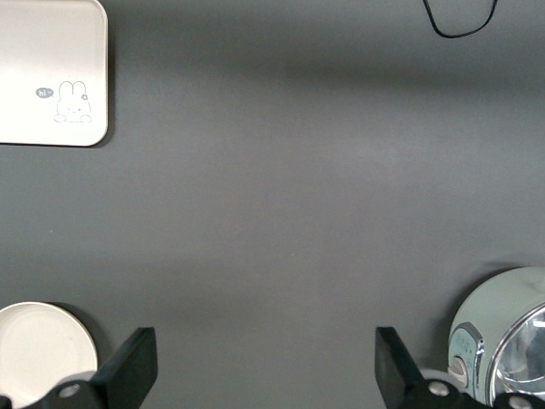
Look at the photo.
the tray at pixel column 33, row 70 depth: 581 mm
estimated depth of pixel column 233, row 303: 595 mm
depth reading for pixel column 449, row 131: 551 mm
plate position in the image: column 30, row 355
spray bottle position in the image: not in this picture
